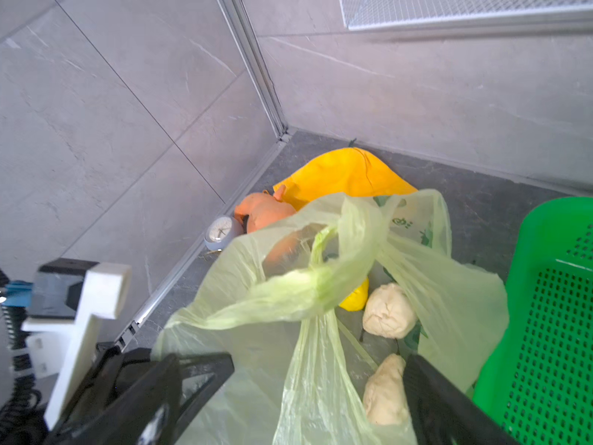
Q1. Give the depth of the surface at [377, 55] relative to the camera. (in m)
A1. 0.452

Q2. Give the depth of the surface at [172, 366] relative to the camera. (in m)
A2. 0.086

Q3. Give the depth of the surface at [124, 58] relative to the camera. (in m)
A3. 0.447

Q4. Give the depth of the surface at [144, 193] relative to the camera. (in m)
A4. 0.546

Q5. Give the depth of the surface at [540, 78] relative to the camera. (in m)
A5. 0.337

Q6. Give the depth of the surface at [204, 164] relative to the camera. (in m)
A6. 0.633

